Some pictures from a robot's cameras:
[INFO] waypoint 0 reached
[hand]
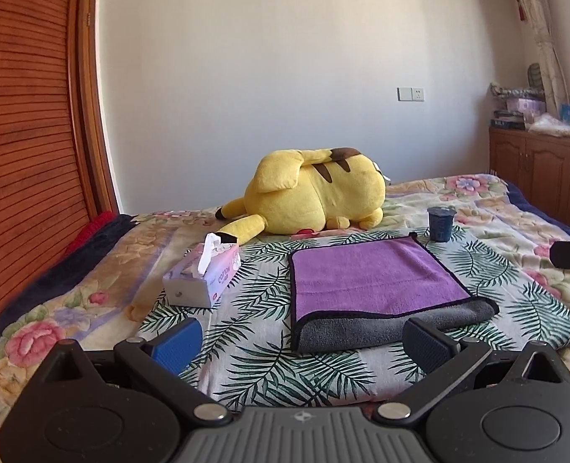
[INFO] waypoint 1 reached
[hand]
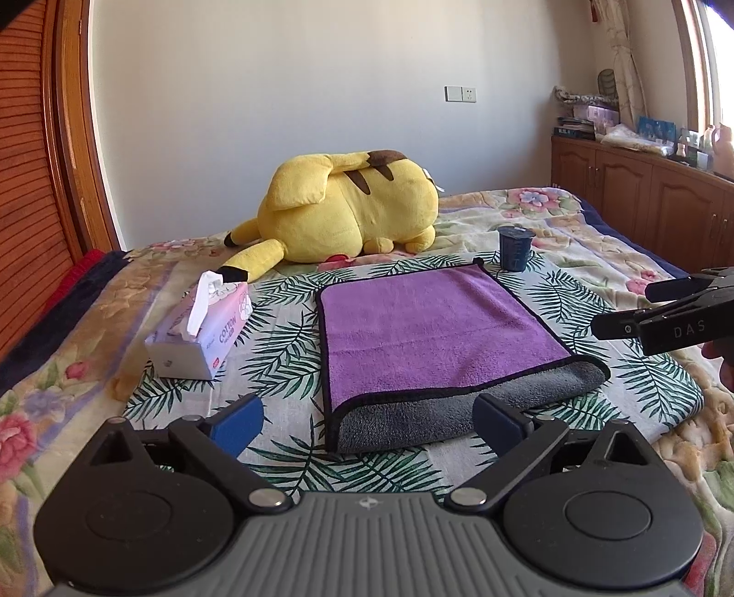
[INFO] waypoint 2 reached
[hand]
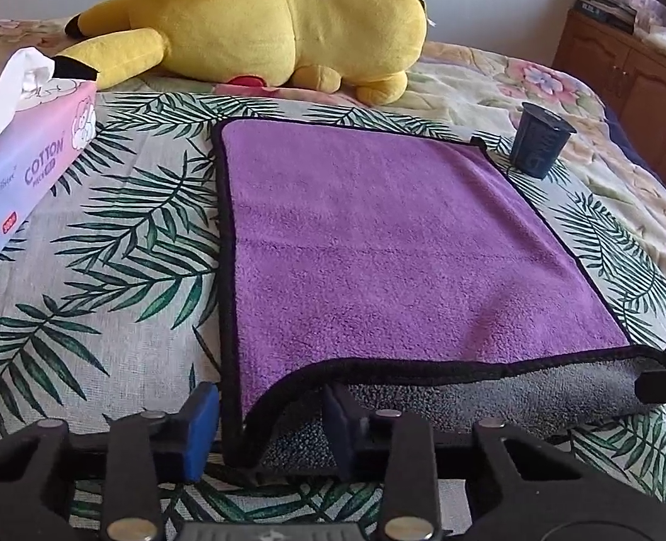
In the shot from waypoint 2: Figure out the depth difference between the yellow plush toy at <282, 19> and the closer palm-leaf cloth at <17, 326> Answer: 31.1 cm
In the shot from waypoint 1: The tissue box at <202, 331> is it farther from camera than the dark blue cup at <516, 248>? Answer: No
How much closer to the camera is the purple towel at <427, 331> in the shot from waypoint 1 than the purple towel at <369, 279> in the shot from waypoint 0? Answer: 9.9 cm
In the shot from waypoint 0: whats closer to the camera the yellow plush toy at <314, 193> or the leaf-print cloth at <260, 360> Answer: The leaf-print cloth
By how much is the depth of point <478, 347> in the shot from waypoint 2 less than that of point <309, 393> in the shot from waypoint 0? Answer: 4.9 cm
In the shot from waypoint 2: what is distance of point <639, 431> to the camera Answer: 22.8 cm
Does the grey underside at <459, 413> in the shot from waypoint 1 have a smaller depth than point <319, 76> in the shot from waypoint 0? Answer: Yes
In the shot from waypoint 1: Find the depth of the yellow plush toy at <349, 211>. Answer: 65.7 cm
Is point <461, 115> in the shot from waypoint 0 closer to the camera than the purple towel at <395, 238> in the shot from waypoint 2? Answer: No
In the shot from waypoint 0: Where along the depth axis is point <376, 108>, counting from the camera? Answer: 167.8 cm
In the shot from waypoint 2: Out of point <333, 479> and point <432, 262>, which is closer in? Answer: Point <333, 479>
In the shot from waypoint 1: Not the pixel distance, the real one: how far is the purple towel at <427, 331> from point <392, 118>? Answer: 143.8 cm
